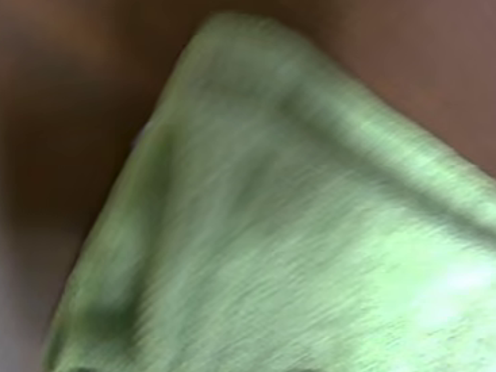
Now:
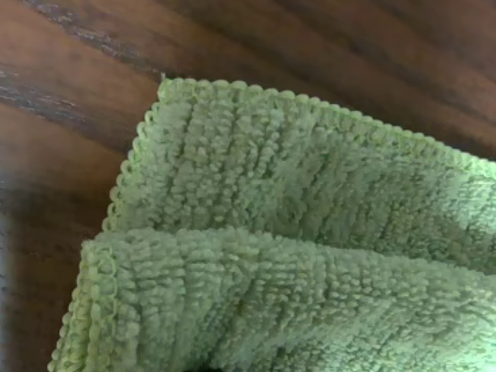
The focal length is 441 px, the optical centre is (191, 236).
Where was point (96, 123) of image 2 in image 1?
[161, 33]
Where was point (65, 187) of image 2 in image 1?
[133, 75]
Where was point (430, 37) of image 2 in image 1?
[372, 21]
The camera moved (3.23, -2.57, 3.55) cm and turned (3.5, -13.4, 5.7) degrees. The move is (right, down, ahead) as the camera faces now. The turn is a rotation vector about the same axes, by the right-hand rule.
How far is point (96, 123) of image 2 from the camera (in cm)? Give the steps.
Same point in image 1: (161, 33)
Lens distortion: small
Without the rotation = (161, 33) rotated by (-3.5, 13.4, -5.7) degrees = (246, 62)
Shift in x = 246 − 96 = 150 px
Pixels from centre = 246 − 191 = 55 px
Depth = (focal length × move right − pixels from centre × move ahead) / shift = (441 × 3.23 − 55 × 3.55) / 150 = (1424.43 − 195.25) / 150 = 1229.18 / 150 = 8.2 cm
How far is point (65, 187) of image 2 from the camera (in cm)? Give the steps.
Same point in image 1: (133, 75)
Lens distortion: small
Without the rotation = (133, 75) rotated by (-3.5, 13.4, -5.7) degrees = (223, 107)
Shift in x = 223 − 65 = 158 px
Pixels from centre = 223 − 191 = 32 px
Depth = (focal length × move right − pixels from centre × move ahead) / shift = (441 × 3.23 − 32 × 3.55) / 158 = (1424.43 − 113.6) / 158 = 1310.83 / 158 = 8.3 cm
